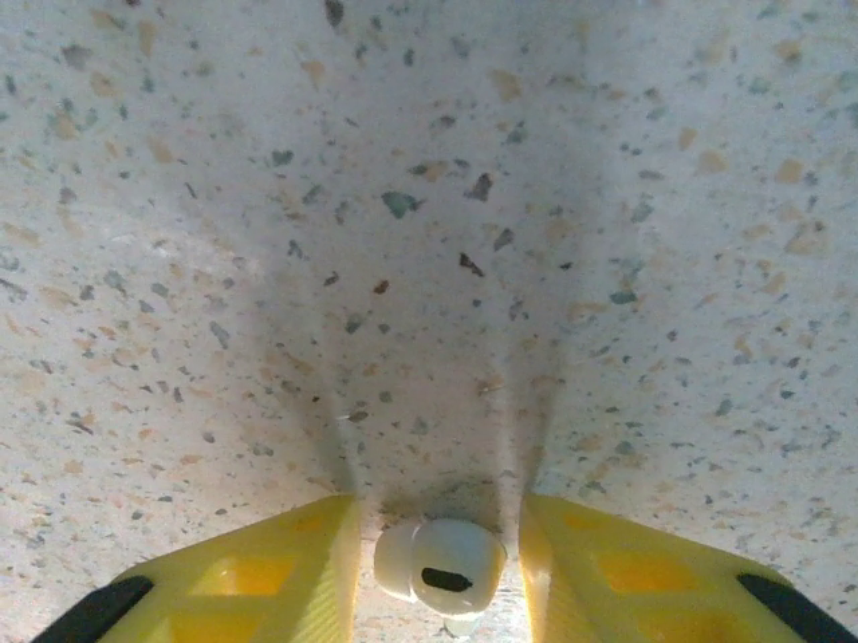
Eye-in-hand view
Tip to tip, the white earbud at pixel (439, 564) measures about 2 cm.
